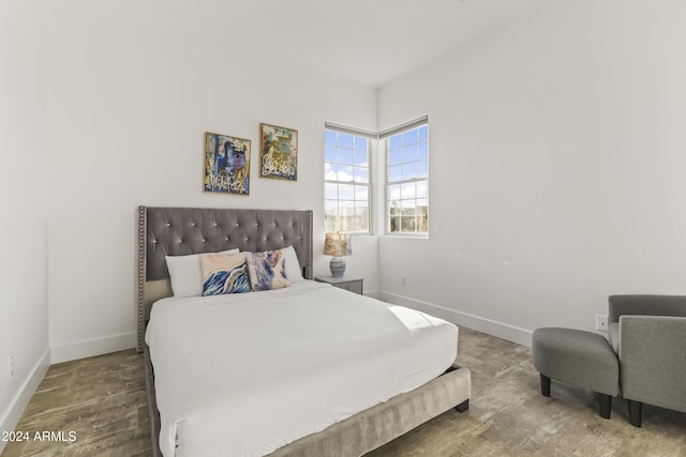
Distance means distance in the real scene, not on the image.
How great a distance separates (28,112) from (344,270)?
3.01 metres

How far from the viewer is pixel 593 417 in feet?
6.19

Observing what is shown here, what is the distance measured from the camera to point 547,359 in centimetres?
206

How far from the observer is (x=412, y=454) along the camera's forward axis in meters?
1.59

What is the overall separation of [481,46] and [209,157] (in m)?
2.94

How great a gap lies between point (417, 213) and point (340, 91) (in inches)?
72.8

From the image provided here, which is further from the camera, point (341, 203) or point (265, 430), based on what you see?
point (341, 203)

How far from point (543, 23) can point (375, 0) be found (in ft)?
4.75

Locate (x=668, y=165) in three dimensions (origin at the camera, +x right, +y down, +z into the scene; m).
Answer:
(2.16, -0.42, 2.18)

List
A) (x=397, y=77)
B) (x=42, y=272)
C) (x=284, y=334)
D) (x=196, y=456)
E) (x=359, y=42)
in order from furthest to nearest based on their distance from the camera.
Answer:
(x=397, y=77), (x=359, y=42), (x=42, y=272), (x=284, y=334), (x=196, y=456)

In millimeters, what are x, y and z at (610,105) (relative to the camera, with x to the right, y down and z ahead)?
(1978, -912, 2424)

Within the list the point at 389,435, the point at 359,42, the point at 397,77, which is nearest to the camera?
the point at 389,435

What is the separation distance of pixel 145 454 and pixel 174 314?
839mm

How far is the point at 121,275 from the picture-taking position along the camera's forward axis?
2.89 metres

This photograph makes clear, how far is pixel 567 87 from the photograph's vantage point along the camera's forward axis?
265 centimetres

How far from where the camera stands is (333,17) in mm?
2973

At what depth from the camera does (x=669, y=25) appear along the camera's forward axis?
7.15 ft

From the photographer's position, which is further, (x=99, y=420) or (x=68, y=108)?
(x=68, y=108)

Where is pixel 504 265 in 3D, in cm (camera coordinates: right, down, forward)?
(154, 36, 313)

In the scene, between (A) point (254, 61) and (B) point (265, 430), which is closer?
(B) point (265, 430)

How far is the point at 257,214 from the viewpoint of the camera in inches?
136

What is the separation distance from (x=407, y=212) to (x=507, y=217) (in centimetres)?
138

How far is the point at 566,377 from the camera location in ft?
6.49
